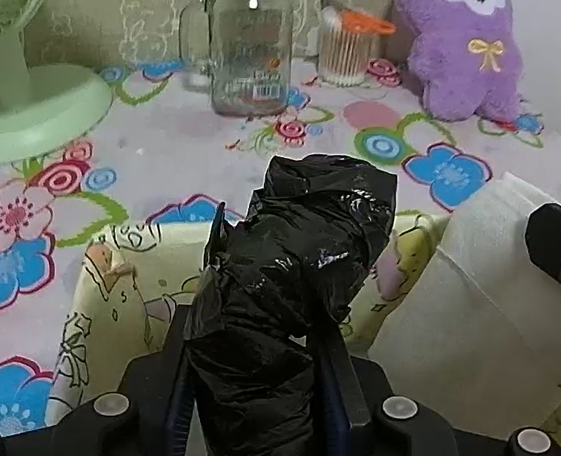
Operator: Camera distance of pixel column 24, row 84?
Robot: 37.7 centimetres
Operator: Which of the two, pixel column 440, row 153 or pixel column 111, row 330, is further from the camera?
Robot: Pixel column 440, row 153
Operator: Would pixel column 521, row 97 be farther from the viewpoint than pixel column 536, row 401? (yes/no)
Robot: Yes
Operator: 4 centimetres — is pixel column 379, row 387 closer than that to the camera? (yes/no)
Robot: No
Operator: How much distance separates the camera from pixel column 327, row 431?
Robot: 8.4 centimetres
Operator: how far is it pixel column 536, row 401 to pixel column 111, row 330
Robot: 15.7 centimetres
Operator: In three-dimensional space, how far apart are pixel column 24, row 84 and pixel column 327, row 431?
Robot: 42.9 centimetres
